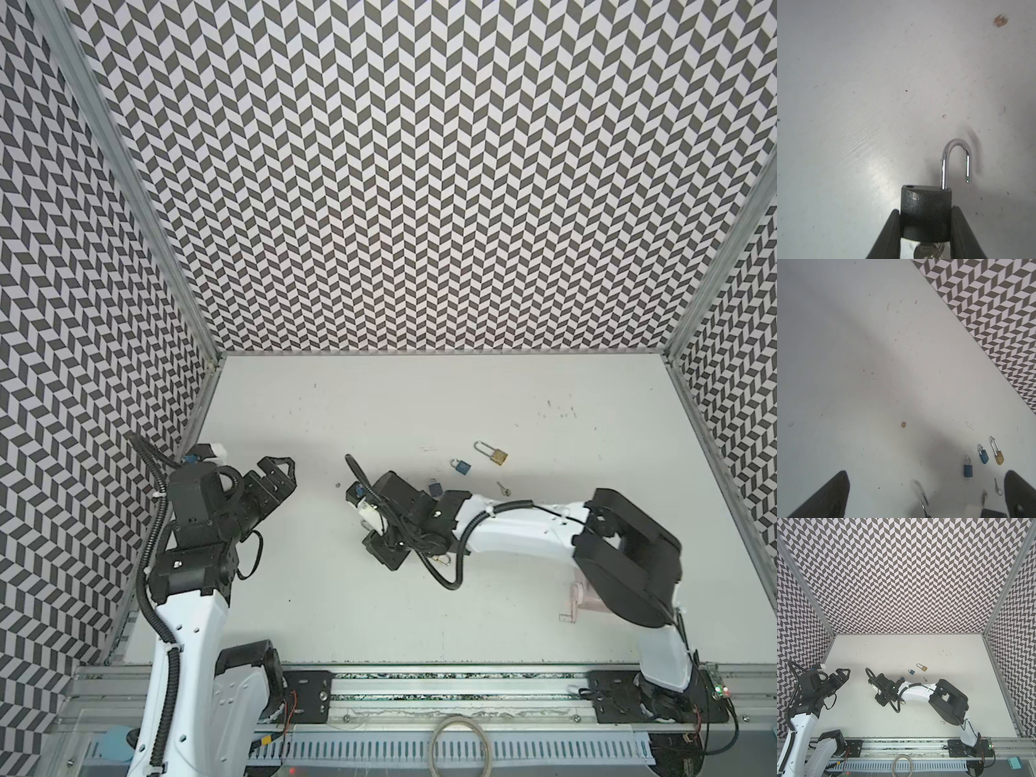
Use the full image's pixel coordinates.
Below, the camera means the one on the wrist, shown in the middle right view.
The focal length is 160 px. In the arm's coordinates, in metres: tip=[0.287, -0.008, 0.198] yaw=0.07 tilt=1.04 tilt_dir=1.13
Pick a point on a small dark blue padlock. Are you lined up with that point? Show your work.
Small dark blue padlock: pixel (968, 469)
Where the gripper would land if lowered vertically: (837, 467)
Error right in the image ≈ 0.279 m
Error up in the image ≈ -0.012 m
Image right, in the arm's axes = (cos(yaw), sin(yaw)) = (cos(0.07), sin(0.07)) = (0.998, 0.070)
Image up, in the arm's axes = (-sin(yaw), cos(yaw)) = (-0.070, 0.998)
Move = error right * image right + error up * image up = 0.279 * (0.998, 0.070) + (-0.012) * (-0.070, 0.998) = (0.279, 0.008) m
New position = tip + move = (0.287, -0.008) + (0.279, 0.008) = (0.566, 0.000) m
Length of the move = sqrt(0.279^2 + 0.008^2) = 0.279 m
Lined up (within 0.02 m)? 0.279 >= 0.02, so no
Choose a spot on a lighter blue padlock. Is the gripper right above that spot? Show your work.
Lighter blue padlock: pixel (983, 455)
Where the gripper would land if lowered vertically: (837, 467)
Error right in the image ≈ 0.347 m
Error up in the image ≈ 0.017 m
Image right, in the arm's axes = (cos(yaw), sin(yaw)) = (cos(0.07), sin(0.07)) = (0.998, 0.070)
Image up, in the arm's axes = (-sin(yaw), cos(yaw)) = (-0.070, 0.998)
Move = error right * image right + error up * image up = 0.347 * (0.998, 0.070) + 0.017 * (-0.070, 0.998) = (0.345, 0.041) m
New position = tip + move = (0.287, -0.008) + (0.345, 0.041) = (0.632, 0.033) m
Length of the move = sqrt(0.345^2 + 0.041^2) = 0.347 m
Lined up (within 0.02 m)? 0.347 >= 0.02, so no
